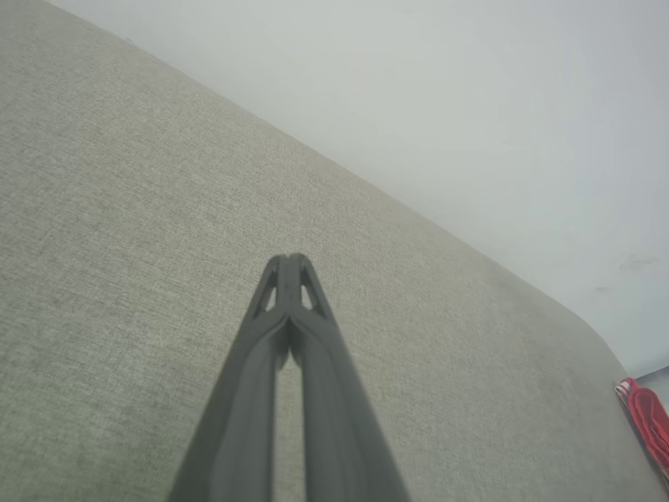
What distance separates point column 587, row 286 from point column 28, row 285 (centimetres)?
about 101.7 cm
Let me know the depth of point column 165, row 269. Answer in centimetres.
about 19.6 cm
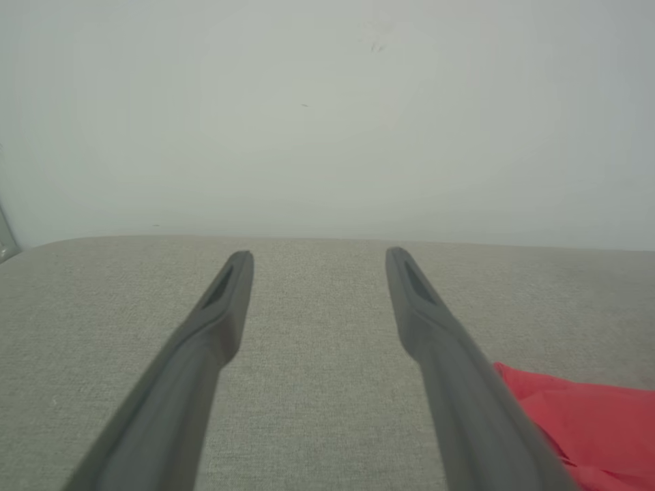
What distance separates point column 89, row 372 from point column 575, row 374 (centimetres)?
about 39.2 cm
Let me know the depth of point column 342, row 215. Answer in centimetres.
about 63.7 cm
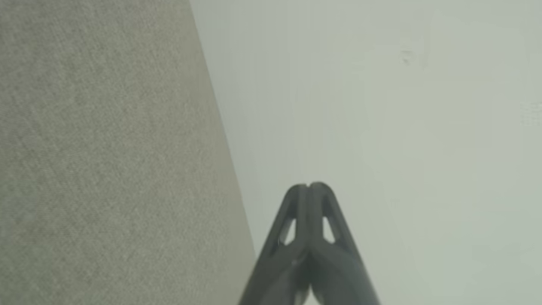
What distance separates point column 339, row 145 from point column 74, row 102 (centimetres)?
about 49.7 cm
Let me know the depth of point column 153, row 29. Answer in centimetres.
about 29.7 cm
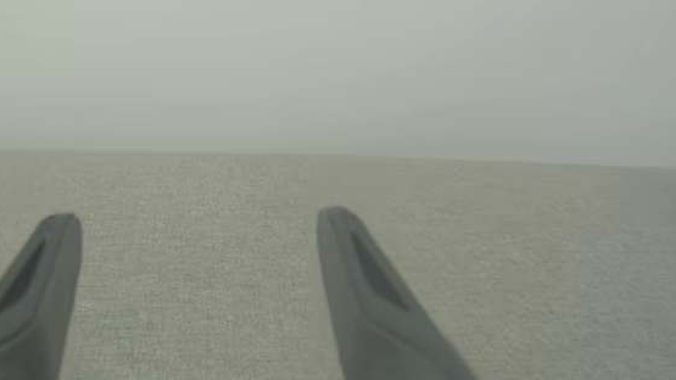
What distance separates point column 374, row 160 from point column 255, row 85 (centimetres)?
about 19.3 cm
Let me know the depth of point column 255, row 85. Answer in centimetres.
about 61.8 cm
